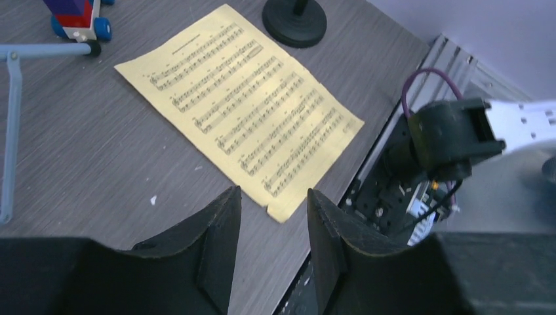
Query: What depth does the camera see pixel column 258, row 208 at?
Result: roughly 36.0 centimeters
Query: Which is nearer to the camera, would you say: pixel column 342, row 25 or pixel column 367, row 139?
Result: pixel column 367, row 139
Query: Camera distance of pixel column 415, row 187?
Result: roughly 40.8 centimeters
Query: What's the depth of pixel column 448, row 209 in this frame?
Result: roughly 41.9 centimeters
Query: Let me know whether pixel column 216, row 113 is farther from the camera than 60 centimeters. Answer yes or no.
Result: no
Query: Tell me how far into the scene pixel column 187, row 157 sits, measured from the camera.
Result: roughly 36.0 centimeters
